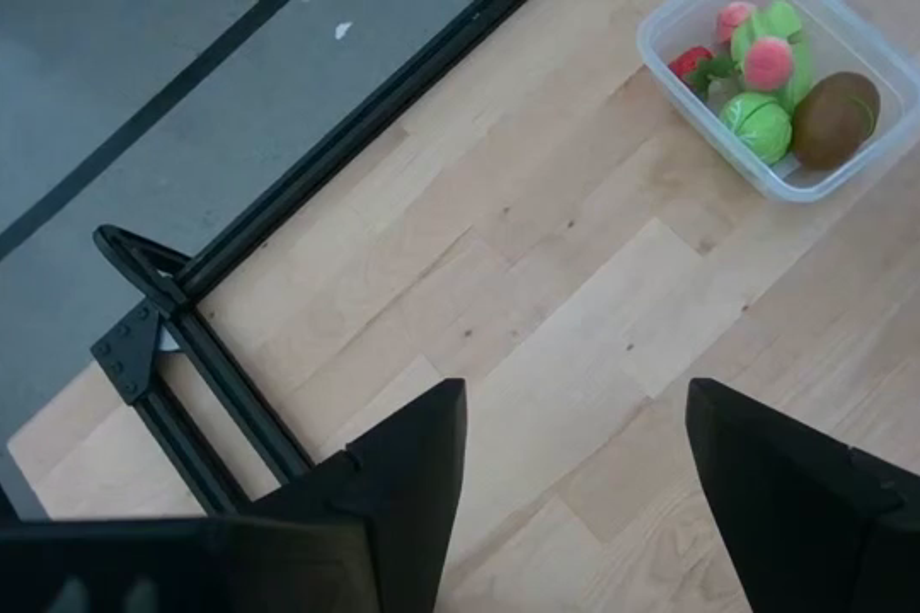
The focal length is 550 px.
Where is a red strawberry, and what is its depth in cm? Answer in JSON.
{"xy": [692, 67], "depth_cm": 39.5}
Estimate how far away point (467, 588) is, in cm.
37.2
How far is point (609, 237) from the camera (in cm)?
40.6
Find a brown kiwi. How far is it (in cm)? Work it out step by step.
Location: (833, 113)
Opposite edges: (806, 96), (861, 145)
Apparent span = √((861 - 806)² + (145 - 96)²) = 74 px
Real span ≈ 4.7 cm
Distance from the camera = focal length × real span / apparent span = 550 × 4.7 / 74 = 34.9 cm
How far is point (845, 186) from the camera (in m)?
0.39
